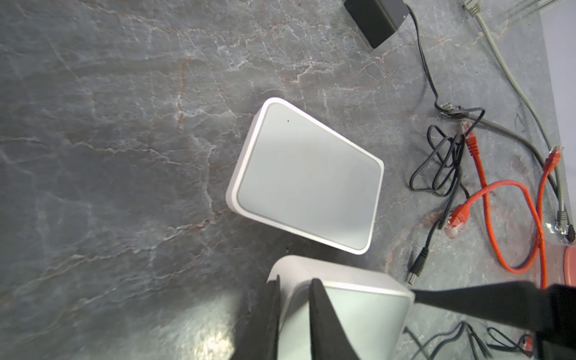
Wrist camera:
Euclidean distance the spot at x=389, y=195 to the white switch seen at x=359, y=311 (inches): 4
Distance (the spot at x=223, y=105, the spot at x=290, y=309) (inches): 5
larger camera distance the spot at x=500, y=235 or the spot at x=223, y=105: spot at x=500, y=235
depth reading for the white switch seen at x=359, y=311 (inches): 5
